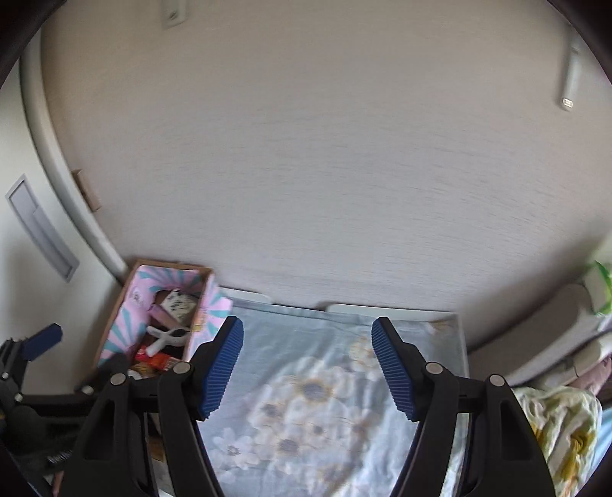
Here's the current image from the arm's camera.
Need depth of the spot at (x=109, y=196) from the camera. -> Roughly 0.274 meters.
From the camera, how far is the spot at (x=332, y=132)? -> Roughly 0.204 meters.
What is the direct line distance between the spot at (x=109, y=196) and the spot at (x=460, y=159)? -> Roughly 0.500 meters.
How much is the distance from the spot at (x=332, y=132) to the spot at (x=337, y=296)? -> Roughly 0.291 meters.
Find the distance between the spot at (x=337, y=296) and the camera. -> Roughly 0.422 meters.
